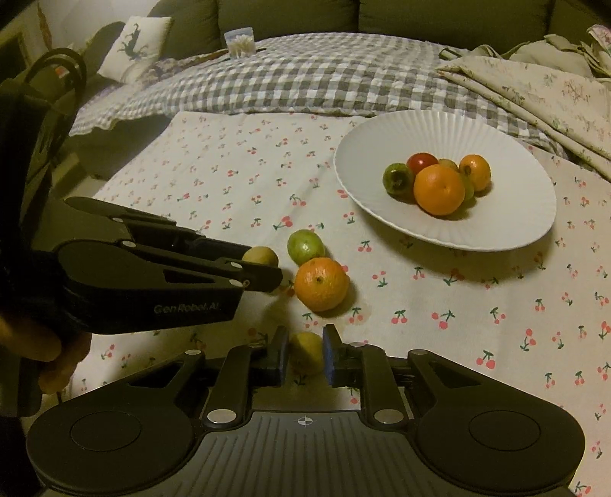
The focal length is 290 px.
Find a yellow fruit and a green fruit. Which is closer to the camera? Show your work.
Yellow fruit: pixel (306, 359), depth ≈ 13.5 cm
Green fruit: pixel (304, 246), depth ≈ 21.4 cm
Comparison: 13.5 < 21.4
Closer: yellow fruit
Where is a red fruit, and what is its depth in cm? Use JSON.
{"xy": [419, 161], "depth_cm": 23.0}
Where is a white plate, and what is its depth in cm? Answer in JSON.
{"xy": [516, 213], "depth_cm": 19.6}
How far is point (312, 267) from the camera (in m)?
0.191
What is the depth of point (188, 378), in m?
0.073
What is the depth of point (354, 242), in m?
0.233
